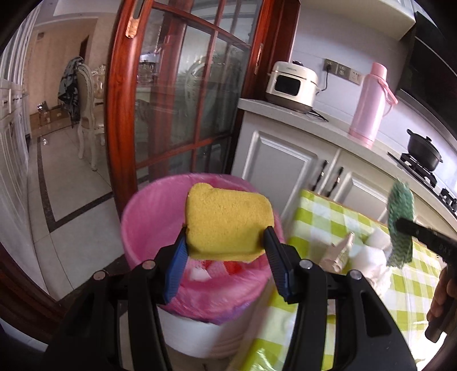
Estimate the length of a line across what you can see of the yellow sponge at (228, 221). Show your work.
True size ≈ 5.0 cm
Edges: (226, 261), (231, 190)
Size in pixels = √((231 - 226)² + (261 - 190)²) = 71 px
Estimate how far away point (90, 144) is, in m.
1.263
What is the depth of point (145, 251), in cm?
28.6
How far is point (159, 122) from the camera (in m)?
0.512
